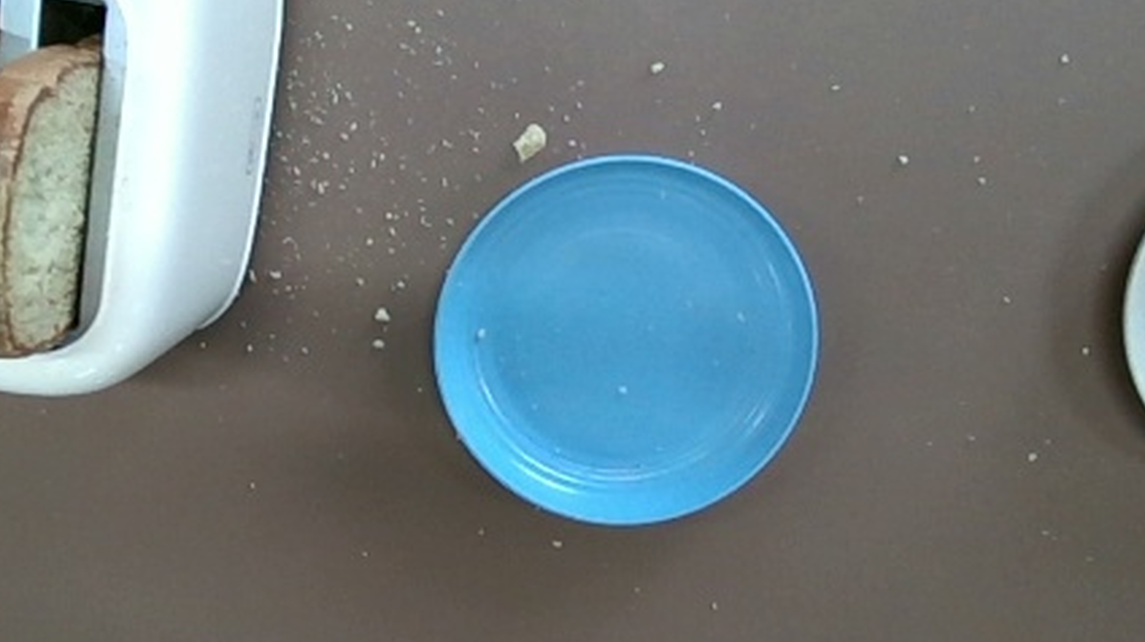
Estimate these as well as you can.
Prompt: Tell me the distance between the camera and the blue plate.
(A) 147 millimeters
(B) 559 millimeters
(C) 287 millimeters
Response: B

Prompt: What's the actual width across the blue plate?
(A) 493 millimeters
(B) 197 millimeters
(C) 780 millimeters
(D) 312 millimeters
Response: B

